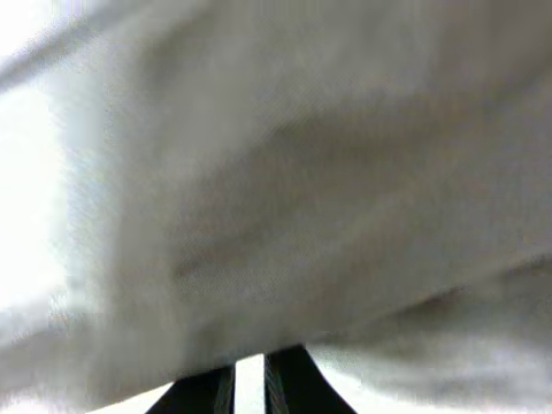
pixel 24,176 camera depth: 90mm.
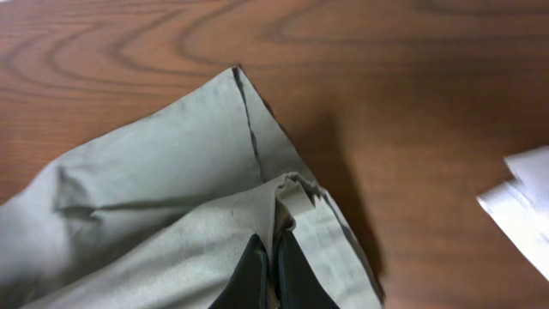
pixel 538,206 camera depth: 184mm.
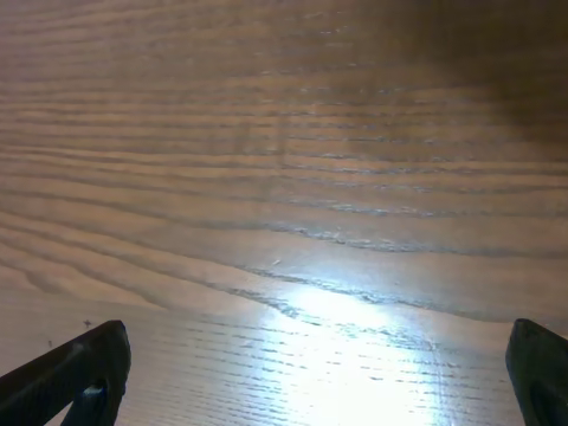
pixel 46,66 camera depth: 234mm.
